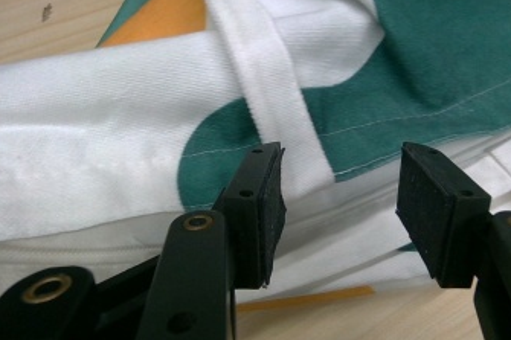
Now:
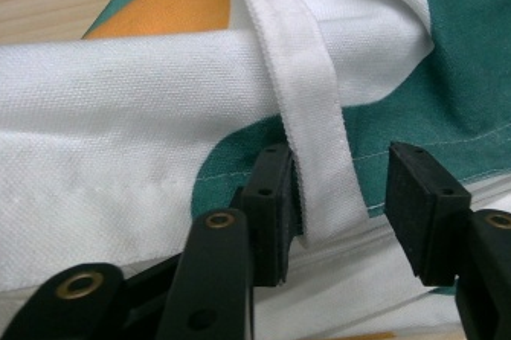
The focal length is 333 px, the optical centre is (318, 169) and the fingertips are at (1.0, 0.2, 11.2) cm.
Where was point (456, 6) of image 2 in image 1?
out of view
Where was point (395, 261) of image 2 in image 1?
[371, 225]
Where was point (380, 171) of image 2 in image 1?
[348, 144]
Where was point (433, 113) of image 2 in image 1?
[396, 92]
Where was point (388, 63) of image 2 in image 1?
[343, 49]
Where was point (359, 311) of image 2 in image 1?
[340, 270]
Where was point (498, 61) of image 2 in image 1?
[450, 40]
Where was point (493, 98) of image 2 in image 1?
[451, 74]
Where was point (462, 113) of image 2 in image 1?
[422, 89]
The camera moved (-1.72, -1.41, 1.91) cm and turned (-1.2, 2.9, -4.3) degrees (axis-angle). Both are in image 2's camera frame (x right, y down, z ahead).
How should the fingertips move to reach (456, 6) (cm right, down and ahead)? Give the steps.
Same point in image 1: out of view, so can't triangulate
Depth by eye ≈ 13.8 cm
Right of the camera = (x − centre x) × depth ÷ focal length = (456 − 318) × 13.8 ÷ 333 = 5.7 cm
Down from the camera = (y − centre y) × depth ÷ focal length = (6 − 169) × 13.8 ÷ 333 = -6.8 cm
From the fingertips = (right, down, depth) − fingertips = (5.7, -6.8, 13.8) − (1.0, 0.2, 11.2) = (4.7, -7.0, 2.6) cm
Between the fingers? no
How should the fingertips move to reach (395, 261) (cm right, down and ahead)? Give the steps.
Same point in image 1: (371, 225)
Lens distortion: small
With the camera's turn undone = (371, 225) rotated by (1.2, -2.9, 4.3) degrees = (350, 221)
Parallax in x = 350 − 395 = -45 px
Pixels from centre = 350 − 318 = 32 px
Depth = (focal length × move right − pixels from centre × move ahead) ÷ parallax = (333 × (-1.72) − 32 × 1.91) ÷ (-45) = (-572.76 − 61.12) ÷ (-45) = -633.88 ÷ (-45) = 14.1 cm
Right of the camera = (x − centre x) × depth ÷ focal length = (395 − 318) × 14.1 ÷ 333 = 3.3 cm
Down from the camera = (y − centre y) × depth ÷ focal length = (261 − 169) × 14.1 ÷ 333 = 3.9 cm
From the fingertips = (right, down, depth) − fingertips = (3.3, 3.9, 14.1) − (1.0, 0.2, 11.2) = (2.3, 3.7, 2.9) cm
Between the fingers? no
